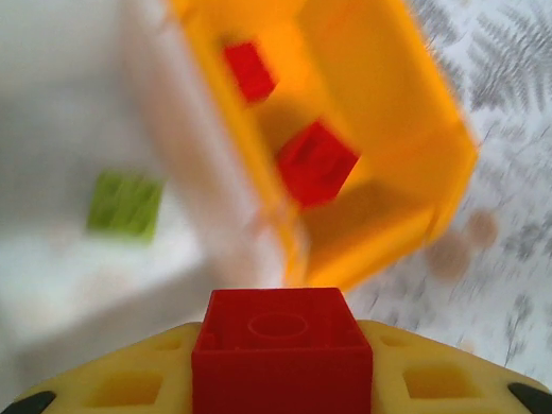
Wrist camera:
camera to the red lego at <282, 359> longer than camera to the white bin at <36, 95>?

No

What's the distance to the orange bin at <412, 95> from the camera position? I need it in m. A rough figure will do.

0.22 m.

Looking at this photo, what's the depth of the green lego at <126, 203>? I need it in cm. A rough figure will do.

Around 20 cm.

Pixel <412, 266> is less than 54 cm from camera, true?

Yes

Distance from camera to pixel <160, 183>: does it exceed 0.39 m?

No

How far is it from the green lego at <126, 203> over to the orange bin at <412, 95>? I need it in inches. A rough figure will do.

Straight line: 6 in.

